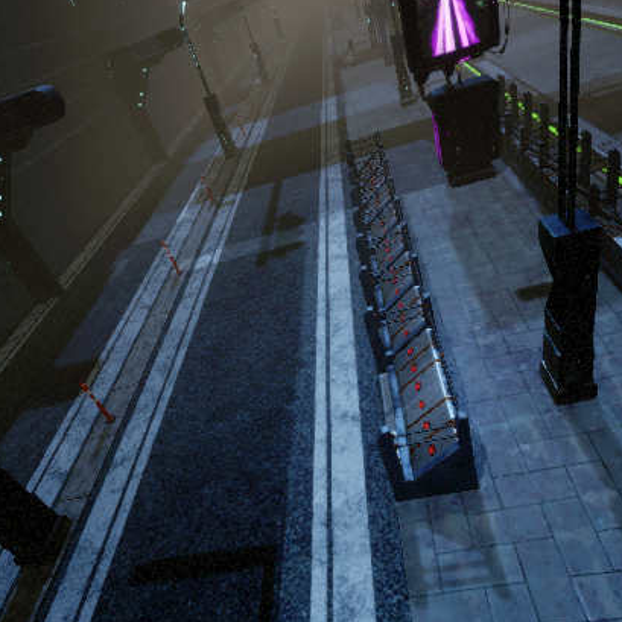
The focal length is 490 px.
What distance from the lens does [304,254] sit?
1197cm

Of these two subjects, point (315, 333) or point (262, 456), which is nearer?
point (262, 456)

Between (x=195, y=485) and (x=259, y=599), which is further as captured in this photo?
(x=195, y=485)

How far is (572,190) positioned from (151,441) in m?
7.07

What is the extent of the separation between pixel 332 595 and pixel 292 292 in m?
6.54

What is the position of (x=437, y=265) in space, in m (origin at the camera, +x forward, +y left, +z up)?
(9.86, -2.57, 0.90)

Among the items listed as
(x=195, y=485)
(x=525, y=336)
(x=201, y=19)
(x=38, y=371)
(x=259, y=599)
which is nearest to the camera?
(x=259, y=599)

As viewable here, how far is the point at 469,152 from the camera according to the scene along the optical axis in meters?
12.0

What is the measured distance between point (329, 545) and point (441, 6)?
10667mm

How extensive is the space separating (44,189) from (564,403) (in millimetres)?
16484

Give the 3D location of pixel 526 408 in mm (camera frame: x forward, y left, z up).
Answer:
(6414, -2910, -1322)

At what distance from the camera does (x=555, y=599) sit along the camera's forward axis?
14.8ft

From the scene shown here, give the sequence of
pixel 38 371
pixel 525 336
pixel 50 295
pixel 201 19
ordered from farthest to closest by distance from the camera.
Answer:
pixel 201 19 > pixel 50 295 > pixel 38 371 > pixel 525 336

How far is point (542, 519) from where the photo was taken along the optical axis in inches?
204

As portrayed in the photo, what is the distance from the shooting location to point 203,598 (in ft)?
18.4

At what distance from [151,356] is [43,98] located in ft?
20.6

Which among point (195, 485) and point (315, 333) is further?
point (315, 333)

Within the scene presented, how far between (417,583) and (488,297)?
513 centimetres

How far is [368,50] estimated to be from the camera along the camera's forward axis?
107ft

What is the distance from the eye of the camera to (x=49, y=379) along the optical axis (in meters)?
10.8

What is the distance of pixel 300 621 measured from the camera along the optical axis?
200 inches

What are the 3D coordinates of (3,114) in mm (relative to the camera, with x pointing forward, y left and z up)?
(11437, 6940, 4404)

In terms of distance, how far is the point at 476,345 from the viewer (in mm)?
7656
